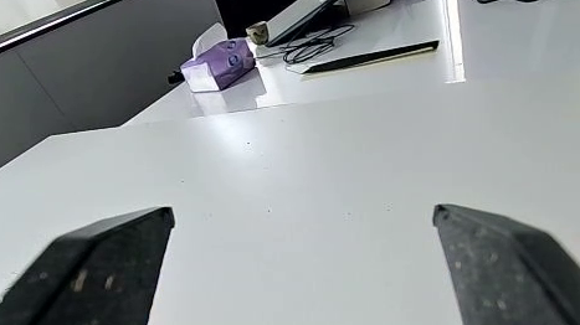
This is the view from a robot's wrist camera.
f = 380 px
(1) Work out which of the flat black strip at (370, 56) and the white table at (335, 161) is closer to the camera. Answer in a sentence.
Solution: The white table is the nearer one.
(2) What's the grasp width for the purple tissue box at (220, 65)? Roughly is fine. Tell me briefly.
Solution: About 0.08 m.
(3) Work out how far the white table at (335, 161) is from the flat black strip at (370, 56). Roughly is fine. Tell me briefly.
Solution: Just about 0.29 m.
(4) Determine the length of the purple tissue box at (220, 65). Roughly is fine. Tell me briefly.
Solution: Approximately 0.14 m.
